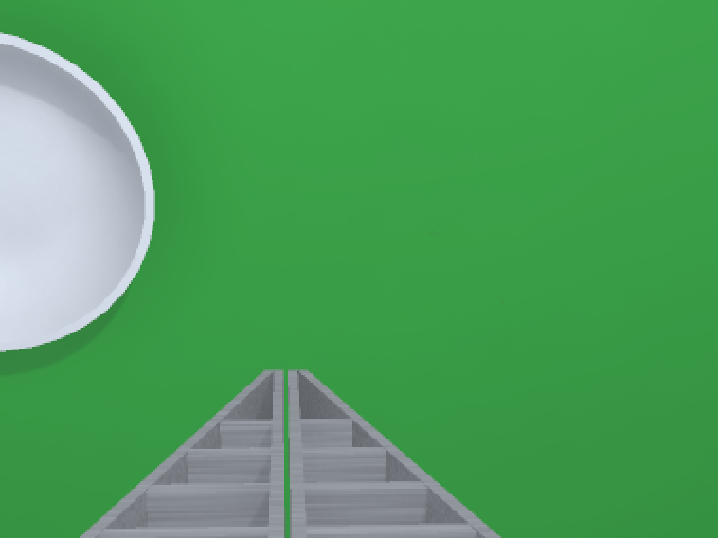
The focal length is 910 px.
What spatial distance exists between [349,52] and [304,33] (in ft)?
0.054

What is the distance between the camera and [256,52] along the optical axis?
0.290 meters

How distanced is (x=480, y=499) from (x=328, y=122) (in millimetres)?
180

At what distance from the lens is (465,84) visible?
307 mm

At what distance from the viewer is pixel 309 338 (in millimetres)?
343

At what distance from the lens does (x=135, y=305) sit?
0.325 metres

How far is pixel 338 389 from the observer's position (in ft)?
1.166

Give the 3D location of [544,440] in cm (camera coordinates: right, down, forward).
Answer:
(7.5, 6.9, 38.2)

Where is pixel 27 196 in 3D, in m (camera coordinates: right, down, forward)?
(-0.111, -0.024, 0.296)

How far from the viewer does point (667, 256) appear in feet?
1.151

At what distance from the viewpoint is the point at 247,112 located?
0.980ft

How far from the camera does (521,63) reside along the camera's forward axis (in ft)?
1.005

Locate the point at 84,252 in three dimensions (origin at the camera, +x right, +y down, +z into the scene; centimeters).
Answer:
(-9.3, -0.5, 30.2)

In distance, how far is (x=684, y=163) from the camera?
33.4 centimetres
